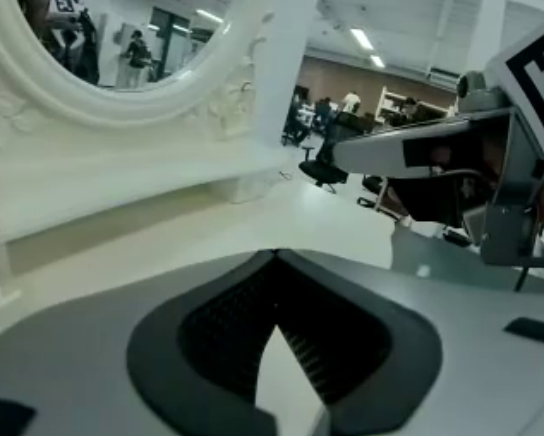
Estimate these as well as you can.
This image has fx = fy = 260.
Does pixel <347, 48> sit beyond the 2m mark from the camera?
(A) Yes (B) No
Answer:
A
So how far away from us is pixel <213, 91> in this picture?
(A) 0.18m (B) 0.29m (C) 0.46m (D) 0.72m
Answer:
C
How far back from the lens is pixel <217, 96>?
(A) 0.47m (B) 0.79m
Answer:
A
